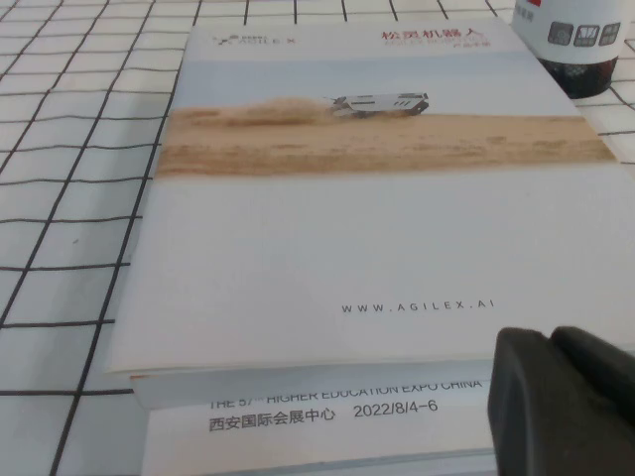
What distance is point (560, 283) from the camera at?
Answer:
8.7 in
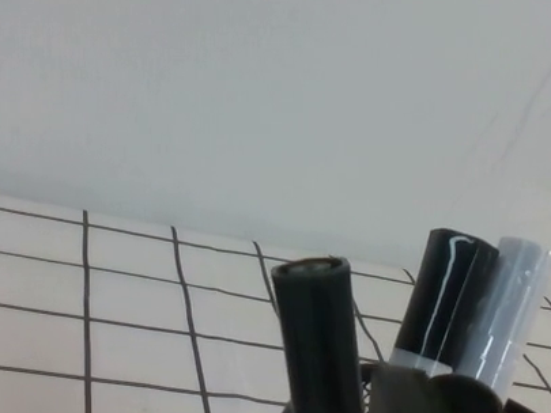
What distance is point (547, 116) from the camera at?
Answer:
18.5 in
